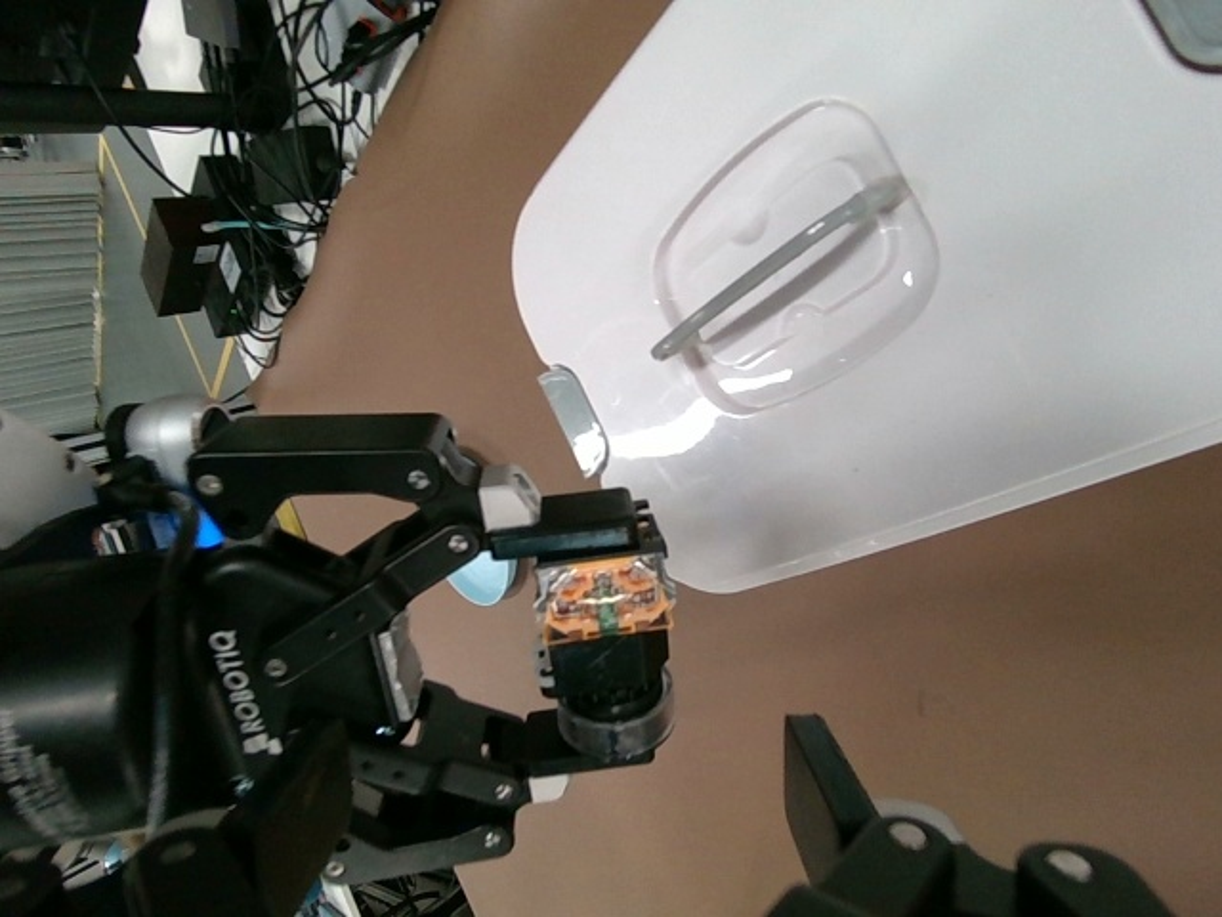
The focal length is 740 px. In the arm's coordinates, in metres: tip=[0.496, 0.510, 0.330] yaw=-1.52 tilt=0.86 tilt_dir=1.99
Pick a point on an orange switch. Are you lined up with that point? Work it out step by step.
Orange switch: at (606, 606)
Going straight down, the gripper lands at: (936, 489)
Gap right in the image ≈ -0.026 m
Gap up in the image ≈ 0.003 m
Image right, in the arm's axes = (cos(yaw), sin(yaw)) = (cos(-1.52), sin(-1.52)) = (0.051, -0.999)
Image up, in the arm's axes = (-sin(yaw), cos(yaw)) = (0.999, 0.051)
Move = gap right × image right + gap up × image up = -0.026 × (0.051, -0.999) + 0.003 × (0.999, 0.051) = (0.002, 0.026) m
New position = tip + move = (0.496, 0.510) + (0.002, 0.026) = (0.498, 0.536) m
Distance to move = √(0.002² + 0.026²) = 0.026 m
Lined up (within 0.02 m)? 0.026 ≥ 0.02, so no
